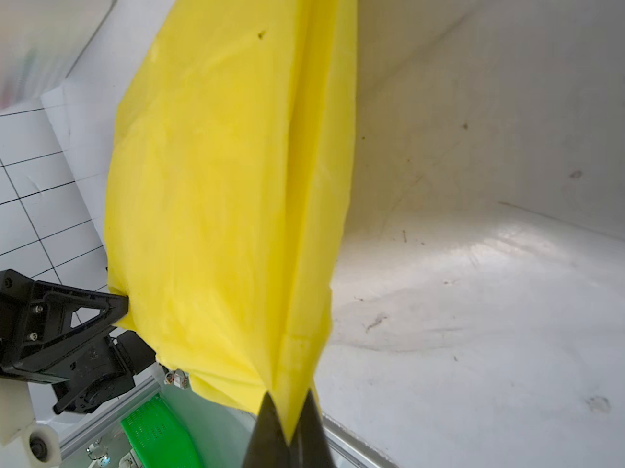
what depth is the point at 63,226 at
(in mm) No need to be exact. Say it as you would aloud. Six hundred forty-five millimetres
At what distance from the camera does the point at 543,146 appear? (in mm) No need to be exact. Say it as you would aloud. Ninety-six millimetres
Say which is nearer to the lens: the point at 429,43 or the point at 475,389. The point at 429,43
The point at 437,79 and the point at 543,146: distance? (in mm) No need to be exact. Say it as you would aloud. Thirty-six millimetres
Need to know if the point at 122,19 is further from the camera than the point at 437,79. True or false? True
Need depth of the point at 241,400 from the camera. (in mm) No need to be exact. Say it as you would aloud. One hundred twenty-eight millimetres
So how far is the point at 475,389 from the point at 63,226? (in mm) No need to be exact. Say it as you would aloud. Seven hundred eighty-two millimetres
